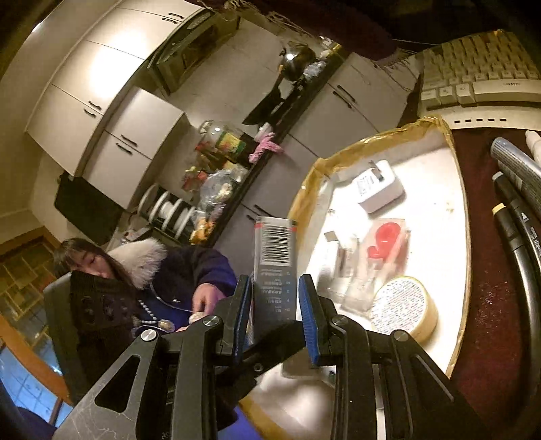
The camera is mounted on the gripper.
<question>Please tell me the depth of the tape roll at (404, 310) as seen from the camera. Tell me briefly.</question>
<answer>Around 9.2 cm.</answer>
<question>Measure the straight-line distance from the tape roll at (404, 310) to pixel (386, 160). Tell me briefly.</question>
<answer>~17.0 cm</answer>
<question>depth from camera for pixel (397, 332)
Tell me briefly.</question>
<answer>About 6.7 cm from the camera.</answer>
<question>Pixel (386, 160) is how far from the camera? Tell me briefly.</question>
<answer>Approximately 19.8 cm.</answer>
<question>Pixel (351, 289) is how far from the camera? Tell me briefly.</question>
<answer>Its depth is about 13.8 cm.</answer>
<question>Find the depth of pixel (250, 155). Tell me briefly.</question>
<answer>Roughly 96.9 cm.</answer>
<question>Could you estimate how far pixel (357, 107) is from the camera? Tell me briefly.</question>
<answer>Pixel (357, 107) sits about 89.9 cm away.</answer>
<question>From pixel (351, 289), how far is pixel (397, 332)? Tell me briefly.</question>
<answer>Somewhere around 7.1 cm.</answer>
